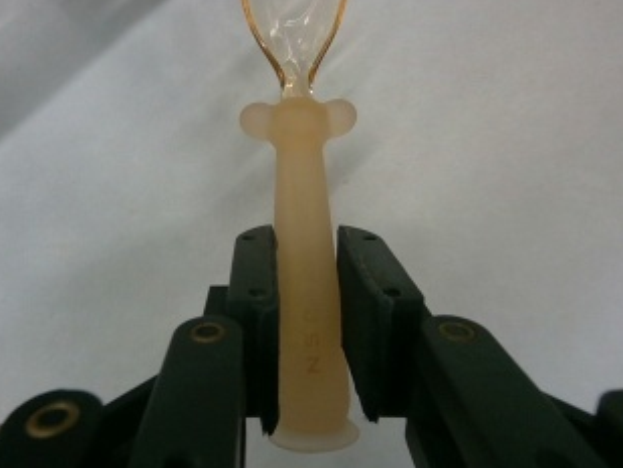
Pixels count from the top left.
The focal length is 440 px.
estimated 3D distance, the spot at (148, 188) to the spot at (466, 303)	101 millimeters
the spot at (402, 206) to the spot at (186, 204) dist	65 millimeters
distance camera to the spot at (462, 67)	143 millimeters
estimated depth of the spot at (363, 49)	139 millimeters
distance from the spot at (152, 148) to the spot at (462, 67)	100 millimeters
